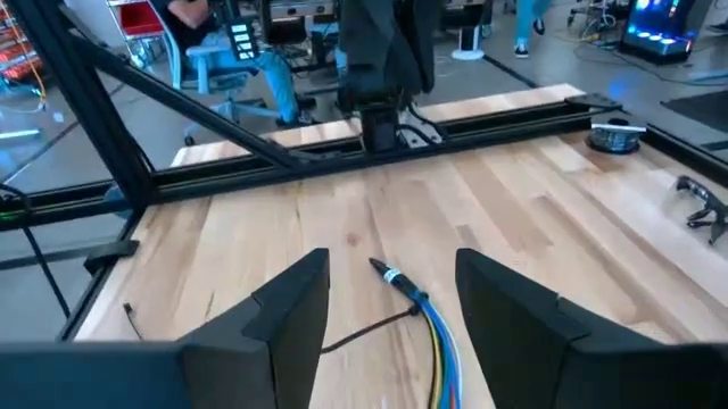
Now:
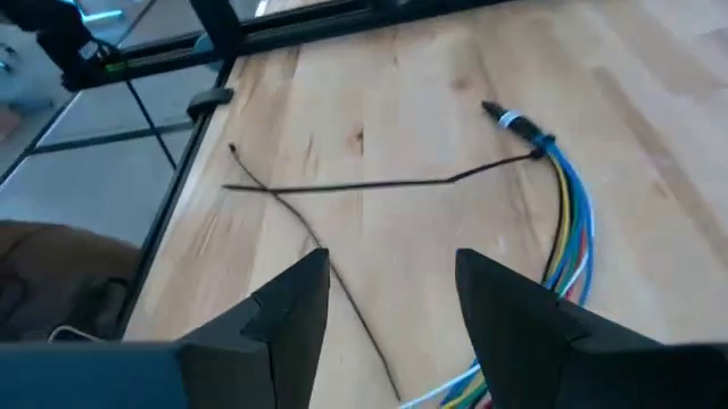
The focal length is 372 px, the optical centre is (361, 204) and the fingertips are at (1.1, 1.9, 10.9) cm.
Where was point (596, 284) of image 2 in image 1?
out of view
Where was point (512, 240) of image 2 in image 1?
[393, 401]
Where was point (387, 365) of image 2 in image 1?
out of view
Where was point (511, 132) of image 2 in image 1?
[393, 287]
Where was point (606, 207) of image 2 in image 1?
[471, 361]
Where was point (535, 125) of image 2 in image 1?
[412, 282]
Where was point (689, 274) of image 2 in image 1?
out of view
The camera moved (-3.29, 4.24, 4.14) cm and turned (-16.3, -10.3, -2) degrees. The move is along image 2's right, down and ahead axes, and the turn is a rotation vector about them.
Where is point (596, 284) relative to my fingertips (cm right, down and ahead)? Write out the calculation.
In image 1: out of view, so can't triangulate
Depth ≈ 22.6 cm
Right of the camera = (x - centre x) × depth / focal length = (596 - 361) × 22.6 / 372 = 14.3 cm
Down from the camera = (y - centre y) × depth / focal length = (284 - 204) × 22.6 / 372 = 4.9 cm
Offset = (right, down, depth) - fingertips = (14.3, 4.9, 22.6) - (1.1, 1.9, 10.9) = (13.2, 3.0, 11.7) cm
Is that point where the fingertips would close? no
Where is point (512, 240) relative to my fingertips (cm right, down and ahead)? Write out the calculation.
In image 1: (393, 401)
Lens distortion: small
Corrected for the turn = (393, 401) rotated by (16.3, 10.3, 2) degrees = (451, 286)
Shift in x = 451 - 512 = -61 px
Pixels from centre = 451 - 361 = 90 px
Depth = (focal length × move right - pixels from centre × move ahead) / shift = (372 × (-3.29) - 90 × 4.14) / (-61) = (-1223.88 - 372.6) / (-61) = -1596.48 / (-61) = 26.2 cm
Right of the camera = (x - centre x) × depth / focal length = (512 - 361) × 26.2 / 372 = 10.6 cm
Down from the camera = (y - centre y) × depth / focal length = (240 - 204) × 26.2 / 372 = 2.5 cm
Offset = (right, down, depth) - fingertips = (10.6, 2.5, 26.2) - (1.1, 1.9, 10.9) = (9.5, 0.6, 15.3) cm
Is that point where the fingertips would close? no
